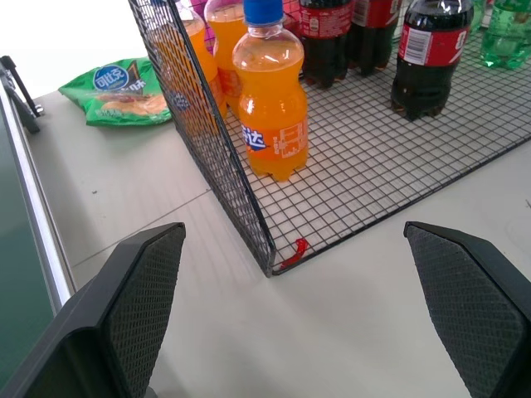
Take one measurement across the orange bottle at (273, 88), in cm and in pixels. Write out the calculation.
Real size ~ 5.0 cm
Edge pixels: (242, 91), (302, 87)
Size in pixels = sqrt((302 - 242)**2 + (91 - 87)**2) = 60 px
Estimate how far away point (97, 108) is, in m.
0.406
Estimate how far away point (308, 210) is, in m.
0.297
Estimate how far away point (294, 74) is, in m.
0.257
